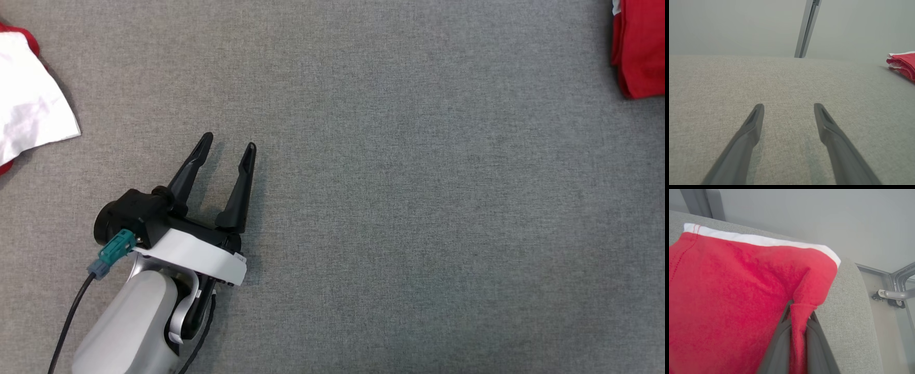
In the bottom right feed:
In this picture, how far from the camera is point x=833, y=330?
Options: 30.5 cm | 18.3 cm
18.3 cm
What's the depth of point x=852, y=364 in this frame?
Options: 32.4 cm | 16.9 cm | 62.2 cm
16.9 cm
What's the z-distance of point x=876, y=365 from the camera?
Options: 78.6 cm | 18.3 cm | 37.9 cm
18.3 cm
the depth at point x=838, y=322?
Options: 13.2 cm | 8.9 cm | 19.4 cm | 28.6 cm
19.4 cm
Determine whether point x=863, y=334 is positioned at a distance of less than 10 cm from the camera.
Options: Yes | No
No
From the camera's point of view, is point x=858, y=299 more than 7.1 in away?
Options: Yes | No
Yes
